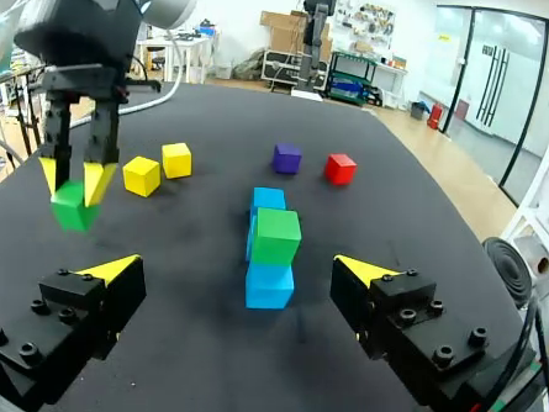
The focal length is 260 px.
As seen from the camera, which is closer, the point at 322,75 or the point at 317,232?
the point at 317,232

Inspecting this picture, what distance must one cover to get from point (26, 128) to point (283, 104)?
1.520 meters

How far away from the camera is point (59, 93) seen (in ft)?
0.479

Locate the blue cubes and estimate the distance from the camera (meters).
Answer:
(269, 284), 0.176 meters

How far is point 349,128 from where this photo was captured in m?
0.537

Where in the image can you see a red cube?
(339, 168)

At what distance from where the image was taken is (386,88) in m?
4.104

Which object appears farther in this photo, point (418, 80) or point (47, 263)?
point (418, 80)

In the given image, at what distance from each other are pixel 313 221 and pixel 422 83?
5221mm

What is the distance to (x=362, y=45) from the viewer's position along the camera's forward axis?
3.710 metres

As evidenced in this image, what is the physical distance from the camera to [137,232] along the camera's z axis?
21.9cm

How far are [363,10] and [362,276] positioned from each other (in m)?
4.837

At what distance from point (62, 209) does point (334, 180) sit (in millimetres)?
318

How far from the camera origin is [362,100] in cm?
383.6

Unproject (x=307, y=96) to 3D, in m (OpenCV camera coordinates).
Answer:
(0.344, -1.057, 2.389)

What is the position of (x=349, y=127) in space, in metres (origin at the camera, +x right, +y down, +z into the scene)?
(0.171, -0.169, 0.548)

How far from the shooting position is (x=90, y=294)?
5.6cm

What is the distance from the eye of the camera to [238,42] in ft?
11.713

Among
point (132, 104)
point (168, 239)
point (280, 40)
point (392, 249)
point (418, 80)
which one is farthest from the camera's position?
point (418, 80)
